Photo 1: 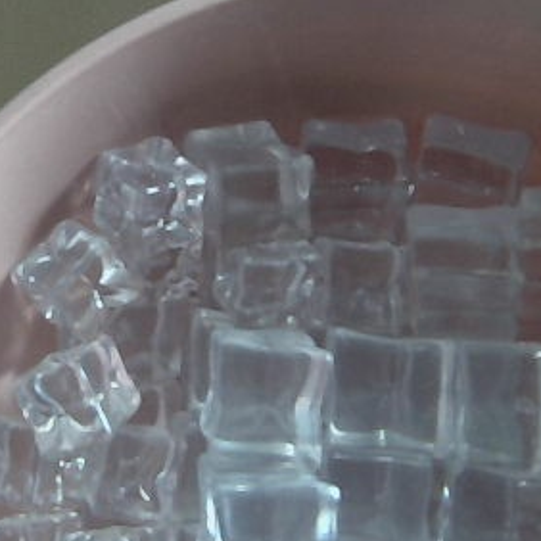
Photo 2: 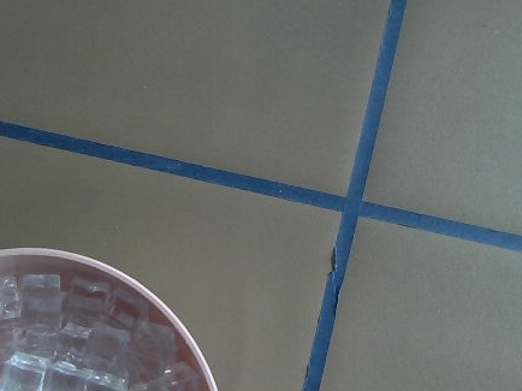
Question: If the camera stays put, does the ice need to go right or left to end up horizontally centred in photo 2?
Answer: Right

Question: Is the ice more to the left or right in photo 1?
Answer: Left

